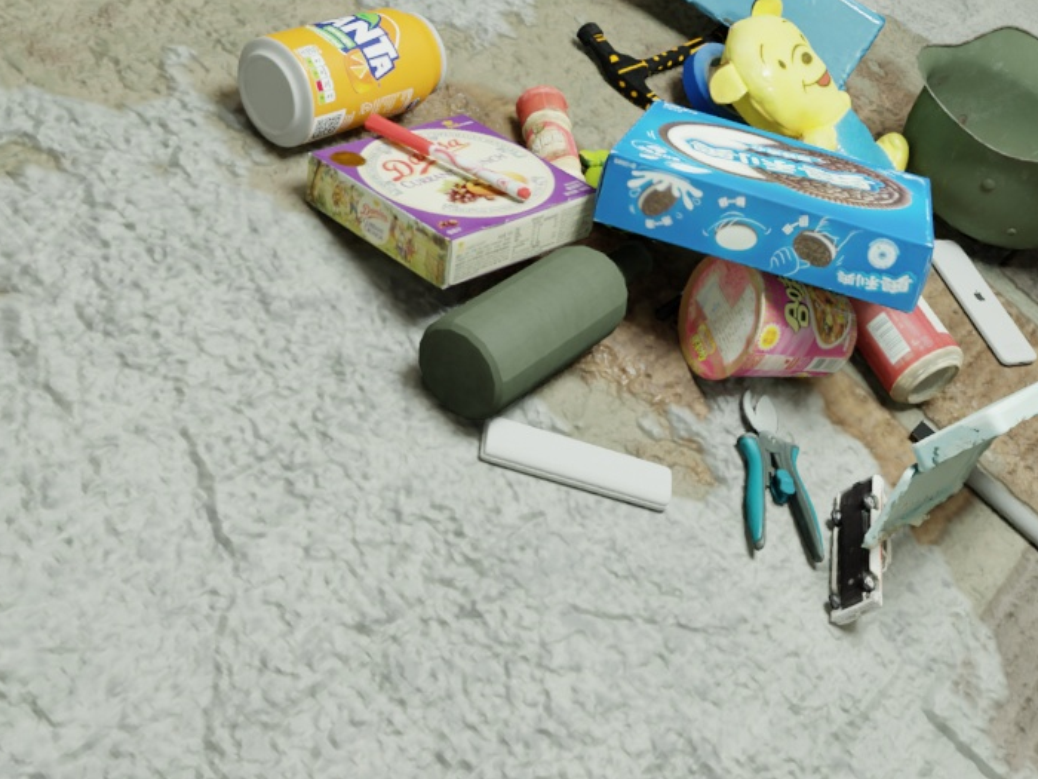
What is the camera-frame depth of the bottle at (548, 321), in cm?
93.2
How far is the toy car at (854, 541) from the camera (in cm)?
93.5
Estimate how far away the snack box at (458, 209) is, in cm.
95.7
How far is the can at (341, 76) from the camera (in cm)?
99.8
